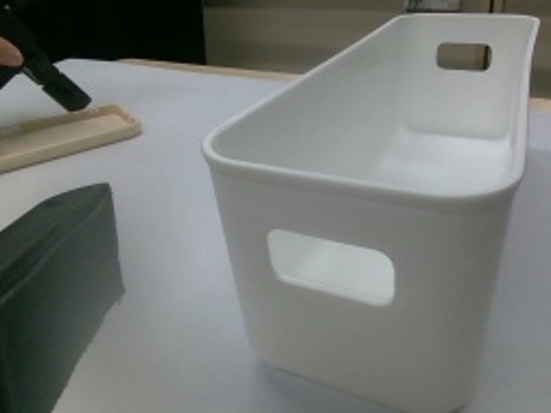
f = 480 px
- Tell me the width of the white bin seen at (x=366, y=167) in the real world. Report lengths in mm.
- 85 mm
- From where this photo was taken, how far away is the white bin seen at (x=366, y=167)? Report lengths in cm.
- 32.0 cm
